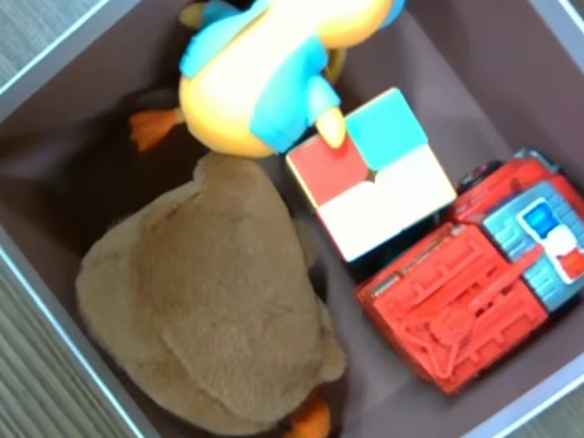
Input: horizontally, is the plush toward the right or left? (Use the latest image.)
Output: left
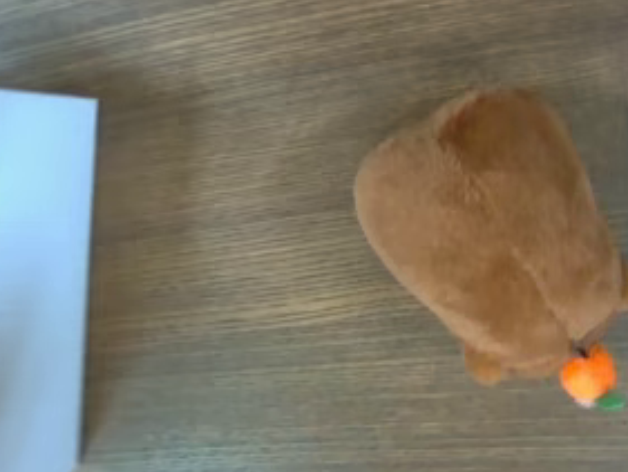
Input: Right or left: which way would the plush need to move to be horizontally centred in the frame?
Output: left
